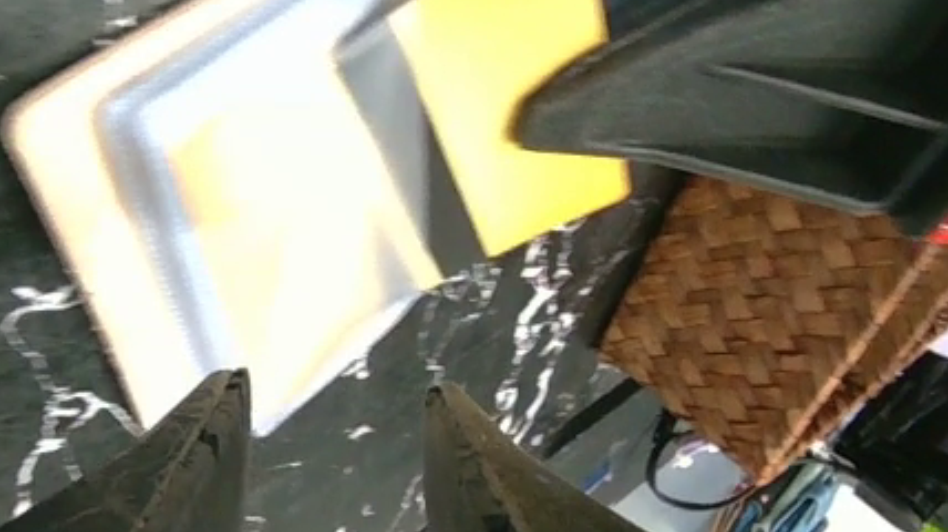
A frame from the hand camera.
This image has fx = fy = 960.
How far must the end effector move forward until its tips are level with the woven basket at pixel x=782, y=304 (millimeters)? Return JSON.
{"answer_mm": 111}
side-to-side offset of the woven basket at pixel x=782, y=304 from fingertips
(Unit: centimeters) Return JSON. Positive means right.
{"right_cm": 14.5}
